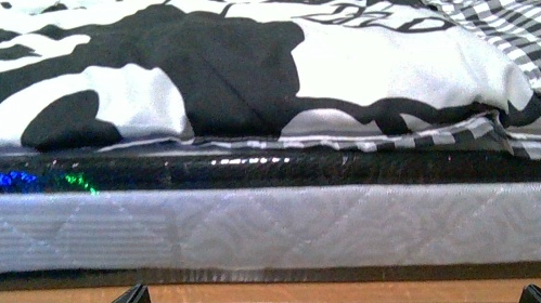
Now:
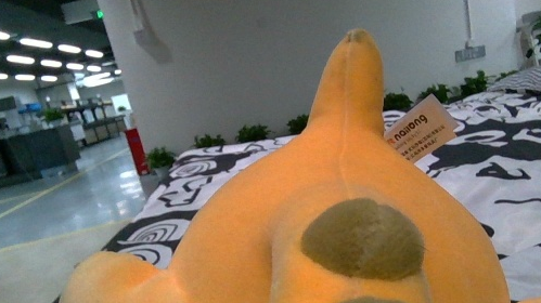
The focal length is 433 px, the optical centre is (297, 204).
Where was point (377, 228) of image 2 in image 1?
moved
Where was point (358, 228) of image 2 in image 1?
moved
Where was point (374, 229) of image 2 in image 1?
moved
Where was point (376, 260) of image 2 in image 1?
moved
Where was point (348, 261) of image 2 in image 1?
moved
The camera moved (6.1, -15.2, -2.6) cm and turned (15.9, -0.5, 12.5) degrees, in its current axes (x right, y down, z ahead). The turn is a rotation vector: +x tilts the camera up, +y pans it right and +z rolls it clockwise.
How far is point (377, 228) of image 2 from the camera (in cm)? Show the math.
Match in image 1: it moved, so can't triangulate
Estimated depth ≈ 7.5 cm
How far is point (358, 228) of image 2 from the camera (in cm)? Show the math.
Match in image 1: it moved, so can't triangulate
Estimated depth ≈ 7.6 cm
